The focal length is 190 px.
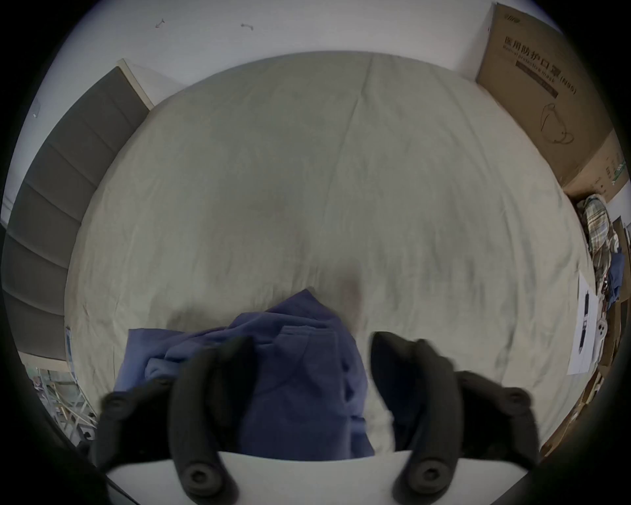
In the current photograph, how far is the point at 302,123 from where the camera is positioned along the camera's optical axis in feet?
0.71

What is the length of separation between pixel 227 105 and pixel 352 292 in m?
0.41

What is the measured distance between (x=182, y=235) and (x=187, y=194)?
6.1 centimetres

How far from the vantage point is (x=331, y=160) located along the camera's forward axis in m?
0.19

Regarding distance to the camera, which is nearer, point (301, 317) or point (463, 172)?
point (301, 317)

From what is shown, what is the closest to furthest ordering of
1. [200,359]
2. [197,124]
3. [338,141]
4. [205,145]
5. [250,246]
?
[200,359] < [250,246] < [338,141] < [205,145] < [197,124]

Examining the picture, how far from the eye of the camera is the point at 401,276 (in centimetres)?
14.2

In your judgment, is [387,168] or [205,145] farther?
[205,145]

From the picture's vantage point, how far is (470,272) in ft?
0.45

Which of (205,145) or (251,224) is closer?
(251,224)

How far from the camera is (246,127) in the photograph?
0.23 meters

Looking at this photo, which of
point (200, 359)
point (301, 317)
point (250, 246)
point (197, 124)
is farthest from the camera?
point (197, 124)

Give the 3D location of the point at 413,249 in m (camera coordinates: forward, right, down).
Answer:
(0.149, 0.085, -0.003)

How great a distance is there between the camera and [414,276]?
141mm

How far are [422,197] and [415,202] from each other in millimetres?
13

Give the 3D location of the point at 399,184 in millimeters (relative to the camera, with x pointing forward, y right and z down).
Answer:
(171, 86, -70)

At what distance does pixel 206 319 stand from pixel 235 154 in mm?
201

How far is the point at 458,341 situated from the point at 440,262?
73 millimetres

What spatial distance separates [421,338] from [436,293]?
0.04 metres

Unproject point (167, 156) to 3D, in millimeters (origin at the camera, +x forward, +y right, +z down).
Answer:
(238, -268, -175)

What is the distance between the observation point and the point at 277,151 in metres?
0.20

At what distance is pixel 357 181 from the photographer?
17.6 centimetres

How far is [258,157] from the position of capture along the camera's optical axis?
200mm
